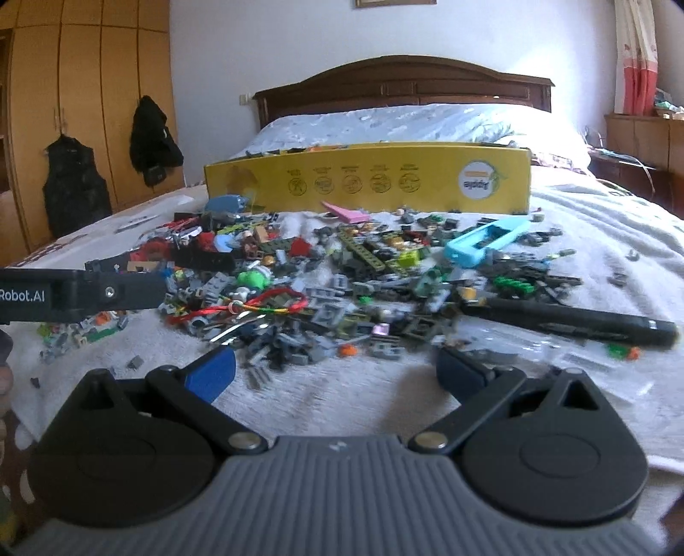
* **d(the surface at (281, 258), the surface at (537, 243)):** 25.3 centimetres
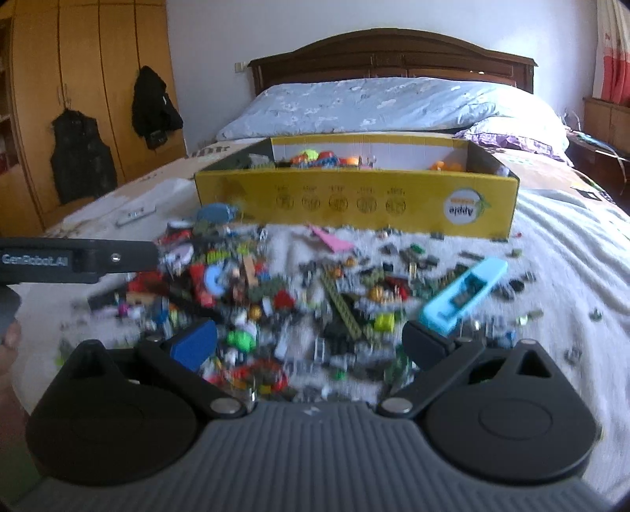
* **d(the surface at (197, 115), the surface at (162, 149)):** 45.7 centimetres
